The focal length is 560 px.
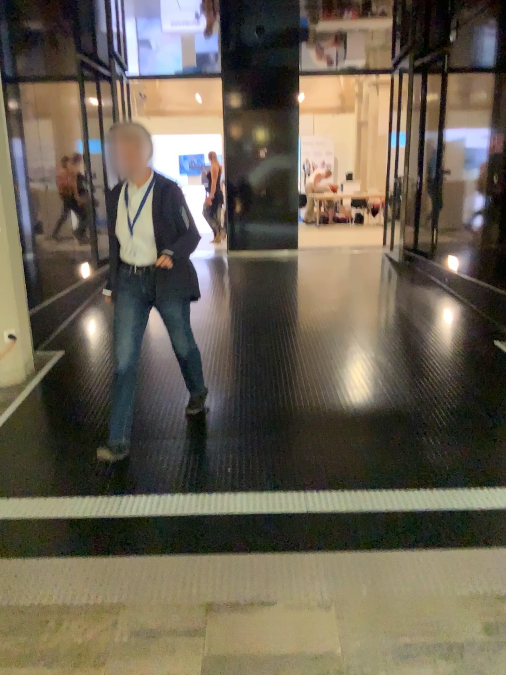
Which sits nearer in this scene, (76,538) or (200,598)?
(200,598)

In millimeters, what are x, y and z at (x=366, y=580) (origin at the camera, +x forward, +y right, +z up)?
(2152, 430, -936)

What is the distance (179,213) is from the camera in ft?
9.14

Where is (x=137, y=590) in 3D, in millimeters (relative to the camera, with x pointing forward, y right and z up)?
(2121, -442, -963)

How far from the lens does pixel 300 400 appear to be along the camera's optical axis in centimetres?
369

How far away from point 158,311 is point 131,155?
2.75 feet

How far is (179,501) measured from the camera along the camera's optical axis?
2.63 metres

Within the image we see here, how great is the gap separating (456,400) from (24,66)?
4.18 m

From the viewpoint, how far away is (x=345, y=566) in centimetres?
222

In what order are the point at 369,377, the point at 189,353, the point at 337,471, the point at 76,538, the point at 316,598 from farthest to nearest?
the point at 369,377
the point at 189,353
the point at 337,471
the point at 76,538
the point at 316,598

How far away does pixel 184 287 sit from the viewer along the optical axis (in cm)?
297

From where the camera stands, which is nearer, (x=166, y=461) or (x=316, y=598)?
(x=316, y=598)

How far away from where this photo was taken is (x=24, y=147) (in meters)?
4.48

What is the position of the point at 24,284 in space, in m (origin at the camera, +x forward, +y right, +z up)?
(4.43, -1.81, 0.40)

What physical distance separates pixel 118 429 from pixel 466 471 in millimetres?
1806

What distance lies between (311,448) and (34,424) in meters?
1.69

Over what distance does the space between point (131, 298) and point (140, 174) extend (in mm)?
657

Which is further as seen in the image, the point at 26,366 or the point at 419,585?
the point at 26,366

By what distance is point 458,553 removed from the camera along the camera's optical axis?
7.50 feet

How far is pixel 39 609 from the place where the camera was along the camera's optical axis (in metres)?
2.04

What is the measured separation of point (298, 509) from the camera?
8.43ft

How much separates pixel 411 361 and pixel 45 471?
263 centimetres

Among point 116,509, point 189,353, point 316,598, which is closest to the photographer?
point 316,598
